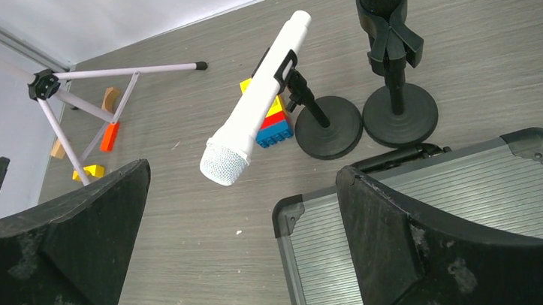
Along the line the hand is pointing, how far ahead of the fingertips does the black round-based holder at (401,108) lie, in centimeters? 25.2 centimeters
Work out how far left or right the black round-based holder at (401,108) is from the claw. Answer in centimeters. 23.3 centimeters to the right
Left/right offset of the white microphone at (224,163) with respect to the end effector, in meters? 0.019 meters to the left
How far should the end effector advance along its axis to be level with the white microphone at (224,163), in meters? 0.095 meters
